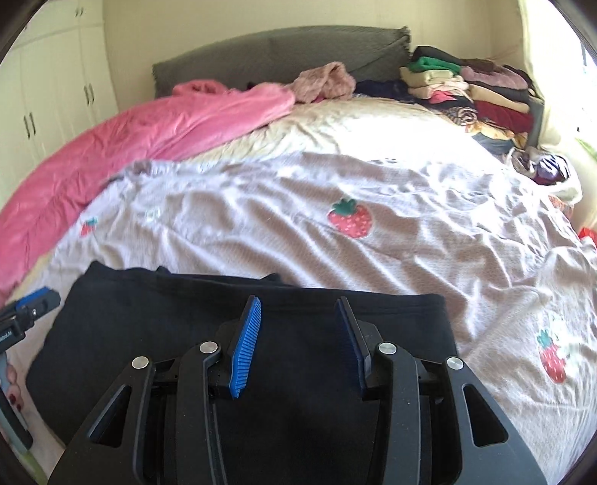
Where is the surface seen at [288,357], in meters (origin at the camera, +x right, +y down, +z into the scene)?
(-0.007, 0.083, 0.155)

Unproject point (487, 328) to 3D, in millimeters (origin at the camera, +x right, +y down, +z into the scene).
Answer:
(173, 78, 150)

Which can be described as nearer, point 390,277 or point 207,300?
point 207,300

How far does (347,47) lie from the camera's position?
1252 millimetres

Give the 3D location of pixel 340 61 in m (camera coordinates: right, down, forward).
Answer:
(0.311, -1.332, 1.315)

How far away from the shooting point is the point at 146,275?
20.7cm

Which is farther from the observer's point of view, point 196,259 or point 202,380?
point 196,259

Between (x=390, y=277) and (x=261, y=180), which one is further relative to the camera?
(x=261, y=180)

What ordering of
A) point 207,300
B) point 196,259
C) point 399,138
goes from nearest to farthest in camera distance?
point 207,300
point 196,259
point 399,138

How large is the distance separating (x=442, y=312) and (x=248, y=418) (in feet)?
0.53

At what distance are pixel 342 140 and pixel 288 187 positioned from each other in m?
0.33

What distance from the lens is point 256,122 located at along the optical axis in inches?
29.83

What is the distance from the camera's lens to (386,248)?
23.9cm

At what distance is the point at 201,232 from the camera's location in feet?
0.95

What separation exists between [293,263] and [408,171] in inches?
10.58

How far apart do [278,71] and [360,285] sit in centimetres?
181.3

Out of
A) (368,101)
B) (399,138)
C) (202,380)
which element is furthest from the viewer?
(368,101)

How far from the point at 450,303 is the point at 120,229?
0.48 metres

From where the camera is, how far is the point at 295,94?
1149 mm

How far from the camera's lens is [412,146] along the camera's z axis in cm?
51.5

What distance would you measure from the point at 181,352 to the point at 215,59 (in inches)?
81.68

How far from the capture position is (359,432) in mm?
107

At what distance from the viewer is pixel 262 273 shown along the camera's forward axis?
0.770ft
